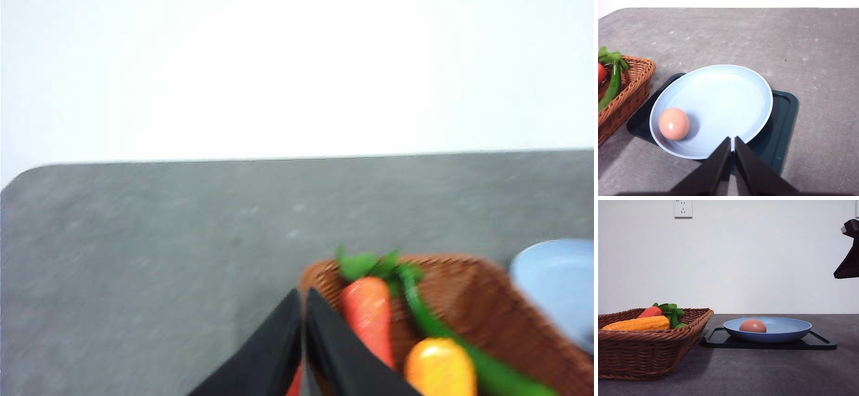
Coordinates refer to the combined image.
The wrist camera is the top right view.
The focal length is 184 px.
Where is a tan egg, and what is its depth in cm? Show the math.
Position in the image: (674, 124)
Edges: (674, 108), (674, 140)
Span in the image = 140 - 108 = 32 px
True span: about 4.8 cm
Distance from the camera = focal length * true span / span in the image = 184 * 4.8 / 32 = 27.6 cm
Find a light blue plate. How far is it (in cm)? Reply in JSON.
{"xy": [724, 106], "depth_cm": 31.9}
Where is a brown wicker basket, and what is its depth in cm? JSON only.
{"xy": [631, 94], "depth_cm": 30.2}
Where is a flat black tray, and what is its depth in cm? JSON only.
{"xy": [783, 123], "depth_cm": 28.2}
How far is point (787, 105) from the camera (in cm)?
30.5
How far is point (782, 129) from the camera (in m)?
0.273
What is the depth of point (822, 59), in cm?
38.2
